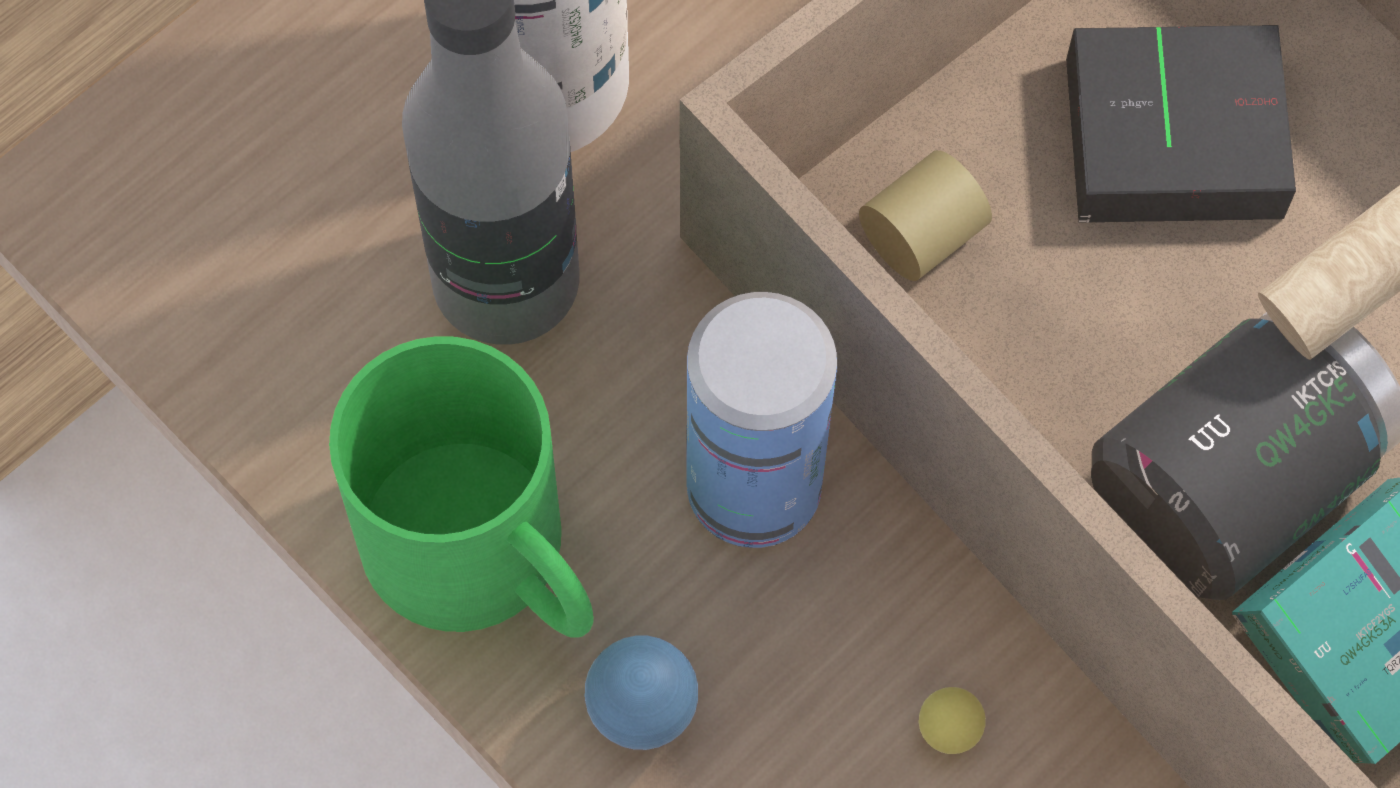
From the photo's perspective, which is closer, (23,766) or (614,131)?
(614,131)

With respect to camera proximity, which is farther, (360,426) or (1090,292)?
(1090,292)

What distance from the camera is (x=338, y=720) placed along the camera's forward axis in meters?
1.970

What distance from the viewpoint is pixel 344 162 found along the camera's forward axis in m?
1.231

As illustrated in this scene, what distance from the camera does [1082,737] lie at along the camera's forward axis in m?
1.141

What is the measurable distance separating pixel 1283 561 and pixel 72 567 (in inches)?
41.99

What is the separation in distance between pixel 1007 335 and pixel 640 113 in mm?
179

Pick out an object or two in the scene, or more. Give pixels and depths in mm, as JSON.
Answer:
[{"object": "bottle", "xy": [492, 176], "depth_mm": 1066}, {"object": "ball", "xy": [641, 692], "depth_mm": 1103}]

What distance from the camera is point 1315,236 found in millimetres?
1217

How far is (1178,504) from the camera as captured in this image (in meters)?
1.096

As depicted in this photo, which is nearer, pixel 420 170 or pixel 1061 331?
pixel 420 170

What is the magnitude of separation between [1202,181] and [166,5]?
2.501ft

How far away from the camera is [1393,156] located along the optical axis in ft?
4.039

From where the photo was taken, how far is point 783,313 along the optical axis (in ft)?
3.477

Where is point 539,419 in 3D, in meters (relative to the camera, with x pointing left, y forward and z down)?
(0.058, 1.084, 0.009)

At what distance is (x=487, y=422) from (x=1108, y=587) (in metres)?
0.251

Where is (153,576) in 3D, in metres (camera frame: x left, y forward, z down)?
(0.367, 2.007, 0.122)

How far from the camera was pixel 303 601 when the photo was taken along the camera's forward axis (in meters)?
2.001
